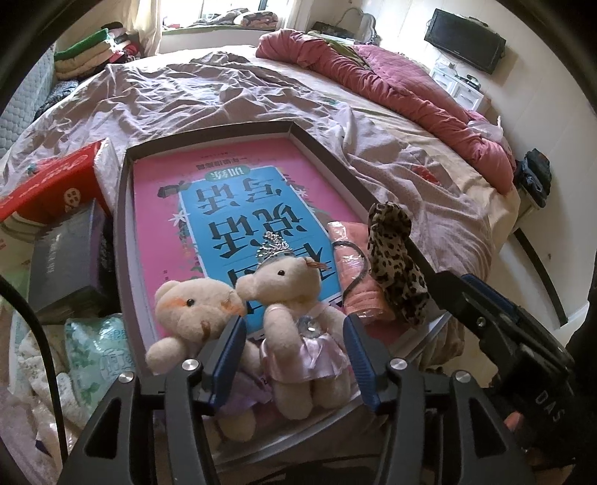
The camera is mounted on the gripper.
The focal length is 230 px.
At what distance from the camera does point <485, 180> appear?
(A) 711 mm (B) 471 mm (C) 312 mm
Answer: (B) 471 mm
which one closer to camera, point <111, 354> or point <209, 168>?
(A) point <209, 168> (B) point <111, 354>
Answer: (B) point <111, 354>
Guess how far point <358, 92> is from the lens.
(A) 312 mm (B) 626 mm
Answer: (B) 626 mm
